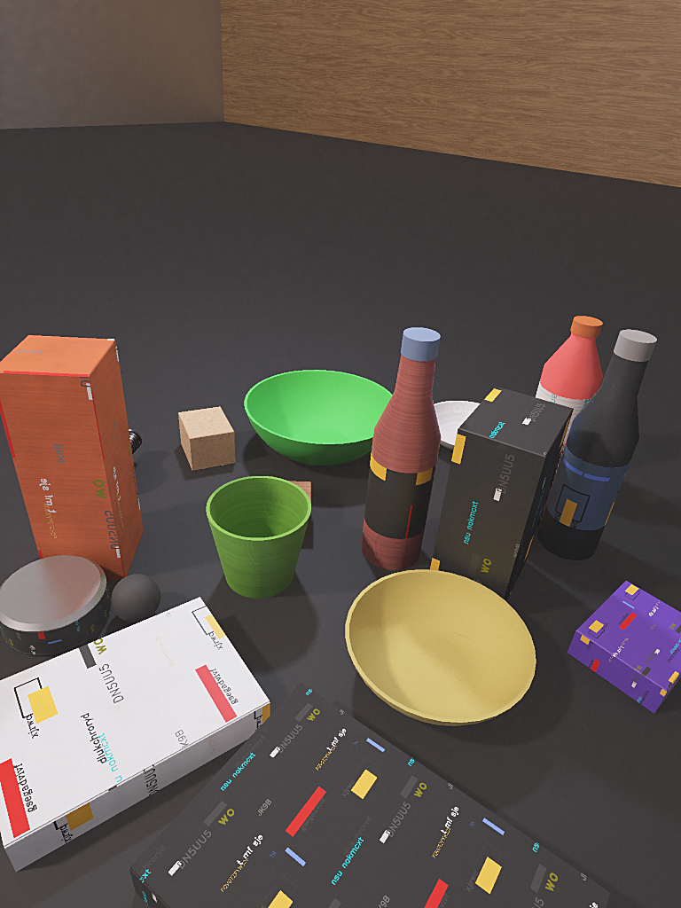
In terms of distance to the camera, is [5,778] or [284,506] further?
[284,506]

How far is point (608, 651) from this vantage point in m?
0.48

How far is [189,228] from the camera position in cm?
167.8

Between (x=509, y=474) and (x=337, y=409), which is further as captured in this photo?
(x=337, y=409)

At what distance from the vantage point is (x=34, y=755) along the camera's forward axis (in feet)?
1.26

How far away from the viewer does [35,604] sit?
18.87 inches

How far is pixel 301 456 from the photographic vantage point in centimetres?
68.0

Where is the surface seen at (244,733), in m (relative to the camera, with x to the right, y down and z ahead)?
(-0.068, 0.198, 0.427)

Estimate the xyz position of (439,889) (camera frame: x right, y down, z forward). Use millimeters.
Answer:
(55, 242, 336)

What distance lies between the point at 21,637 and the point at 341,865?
0.955 feet

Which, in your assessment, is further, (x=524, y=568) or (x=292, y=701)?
(x=524, y=568)

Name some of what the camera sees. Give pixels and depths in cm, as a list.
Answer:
- can [53, 604]: 48.0 cm
- bottle [597, 454]: 55.2 cm

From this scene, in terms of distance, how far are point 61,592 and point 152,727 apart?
5.91 inches

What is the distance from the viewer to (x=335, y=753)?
1.306ft

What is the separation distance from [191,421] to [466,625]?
1.279 ft

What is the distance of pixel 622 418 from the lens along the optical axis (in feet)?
1.76

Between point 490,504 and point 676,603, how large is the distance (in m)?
0.24

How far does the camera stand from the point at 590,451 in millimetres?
554
